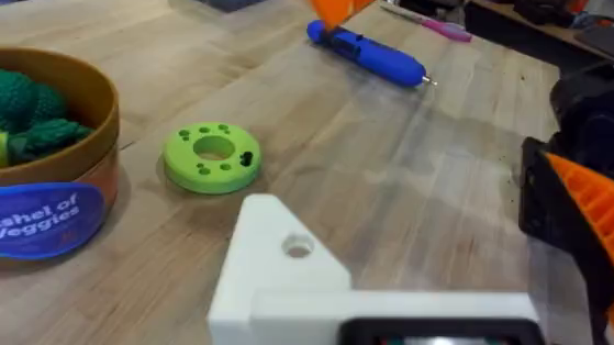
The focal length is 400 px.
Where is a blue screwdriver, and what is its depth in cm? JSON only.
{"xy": [368, 51], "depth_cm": 61.3}
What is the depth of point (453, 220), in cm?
41.4
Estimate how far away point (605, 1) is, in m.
2.015
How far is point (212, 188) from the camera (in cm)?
35.5
